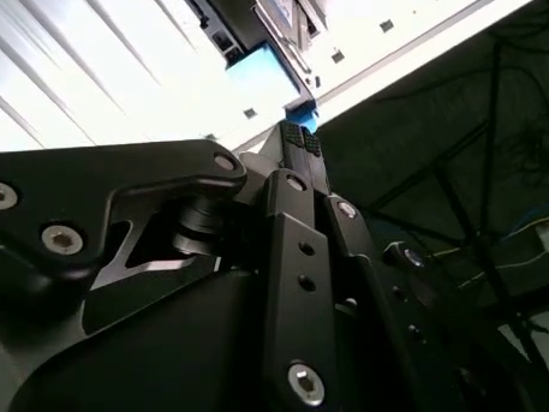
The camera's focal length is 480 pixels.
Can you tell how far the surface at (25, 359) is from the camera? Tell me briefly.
6.5 centimeters from the camera.
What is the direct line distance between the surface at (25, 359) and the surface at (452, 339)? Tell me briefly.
8.3 centimeters
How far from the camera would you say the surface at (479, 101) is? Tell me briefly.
It's 124.1 centimeters away.
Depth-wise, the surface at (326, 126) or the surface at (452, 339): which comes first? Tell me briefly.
The surface at (452, 339) is closer.
